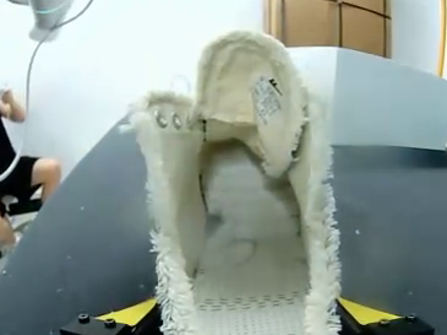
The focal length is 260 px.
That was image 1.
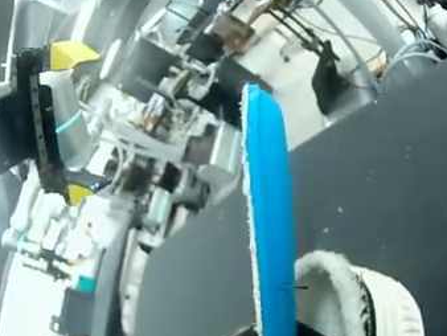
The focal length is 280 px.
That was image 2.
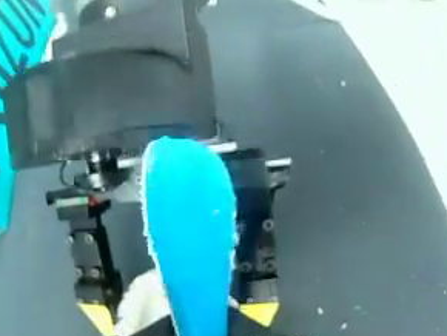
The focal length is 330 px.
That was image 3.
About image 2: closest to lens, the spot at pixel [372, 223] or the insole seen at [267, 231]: The insole seen at [267, 231].
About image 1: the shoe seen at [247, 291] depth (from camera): 120 mm.
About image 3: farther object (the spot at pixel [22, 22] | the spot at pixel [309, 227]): The spot at pixel [22, 22].
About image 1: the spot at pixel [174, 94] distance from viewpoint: 157 mm.
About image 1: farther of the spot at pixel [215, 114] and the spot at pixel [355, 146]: The spot at pixel [355, 146].
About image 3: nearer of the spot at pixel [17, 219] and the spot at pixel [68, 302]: The spot at pixel [68, 302].
